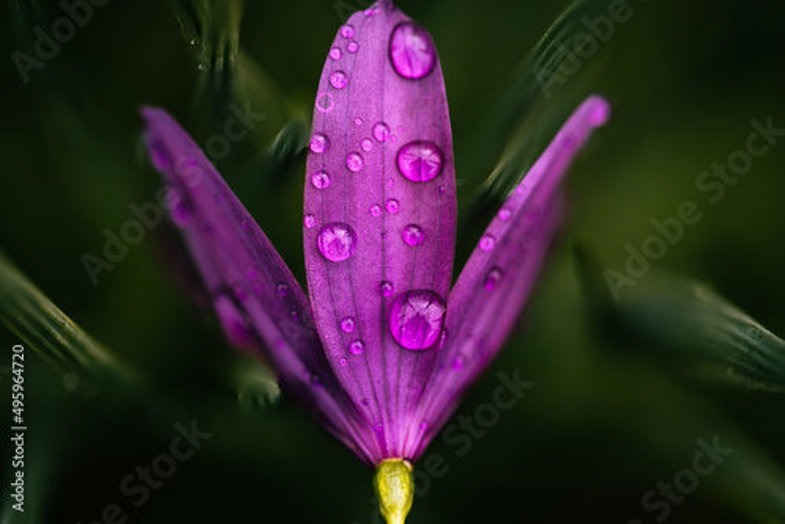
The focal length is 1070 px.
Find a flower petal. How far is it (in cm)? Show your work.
Location: (501, 272)
Opposite edges: (413, 457), (595, 96)
Apparent size = sqrt((595 - 413)^2 + (457 - 96)^2) = 404 px
Real size: about 1.9 cm
Depth = focal length * real size / apparent size = 1070 * 1.9 / 404 = 5.0 cm
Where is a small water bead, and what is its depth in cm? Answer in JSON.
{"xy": [416, 319], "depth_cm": 5.0}
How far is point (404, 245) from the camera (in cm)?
5.0
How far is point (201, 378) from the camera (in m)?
0.062
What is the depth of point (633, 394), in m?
0.068
